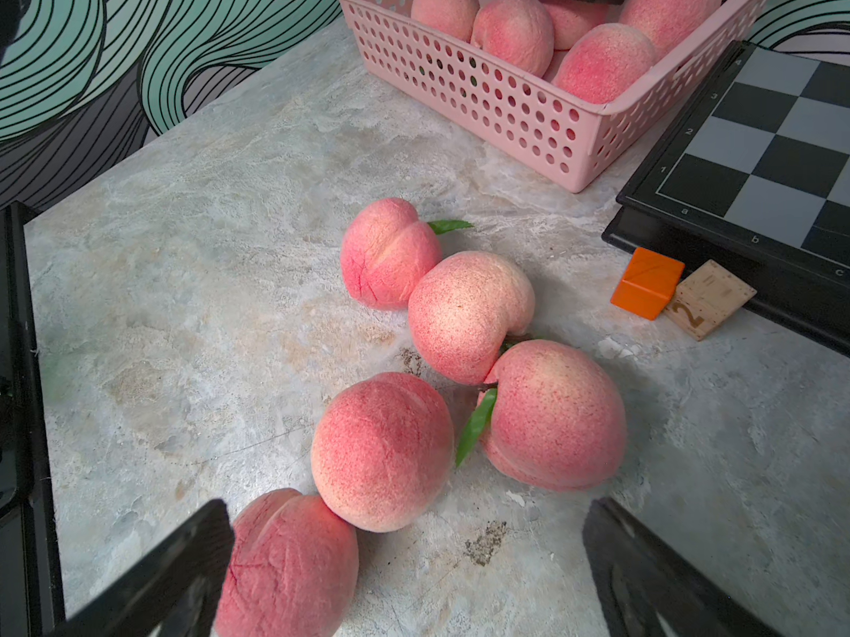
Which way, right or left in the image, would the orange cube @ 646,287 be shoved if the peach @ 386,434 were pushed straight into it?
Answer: right
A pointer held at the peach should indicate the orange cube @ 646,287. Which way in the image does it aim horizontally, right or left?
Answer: right
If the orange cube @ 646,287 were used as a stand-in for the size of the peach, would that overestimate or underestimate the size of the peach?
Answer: underestimate
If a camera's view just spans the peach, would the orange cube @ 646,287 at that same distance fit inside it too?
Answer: yes
